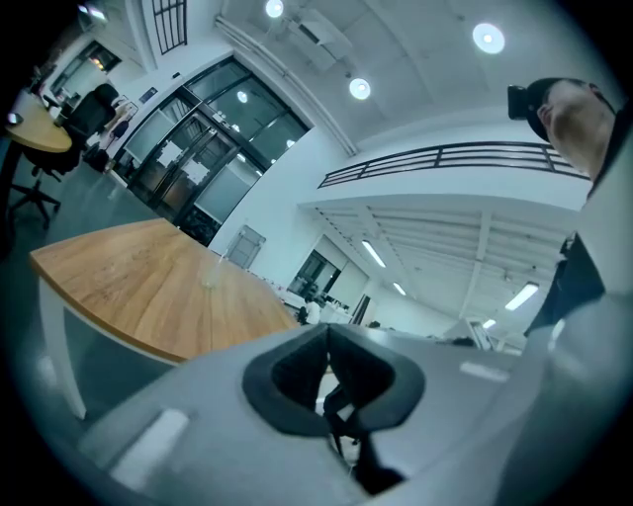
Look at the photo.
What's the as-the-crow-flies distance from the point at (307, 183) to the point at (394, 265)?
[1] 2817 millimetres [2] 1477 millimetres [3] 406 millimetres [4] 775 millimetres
1
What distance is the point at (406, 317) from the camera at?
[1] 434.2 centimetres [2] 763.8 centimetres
1
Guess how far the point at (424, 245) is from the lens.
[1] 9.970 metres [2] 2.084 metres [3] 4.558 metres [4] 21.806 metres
2
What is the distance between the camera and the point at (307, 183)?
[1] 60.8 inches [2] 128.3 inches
2
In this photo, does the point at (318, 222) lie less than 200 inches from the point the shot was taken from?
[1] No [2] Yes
2
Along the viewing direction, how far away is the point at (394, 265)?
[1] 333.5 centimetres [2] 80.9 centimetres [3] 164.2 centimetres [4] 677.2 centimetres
1
